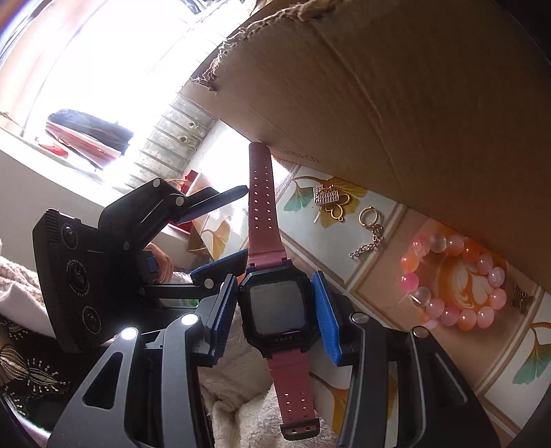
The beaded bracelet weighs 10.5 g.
Q1. What is the direct line distance between the gold charm @ (327, 202) and the pink-strapped watch @ (273, 306)?
A1. 7.8 cm

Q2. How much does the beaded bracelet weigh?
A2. 10.5 g

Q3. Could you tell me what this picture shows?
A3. A black gripper is over a tiled surface with a square-faced watch, a beaded bracelet and small metal trinkets, next to a cardboard box.

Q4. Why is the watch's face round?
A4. It isn't round; the watch has a square face.

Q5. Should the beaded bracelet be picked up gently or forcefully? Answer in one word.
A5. Gently

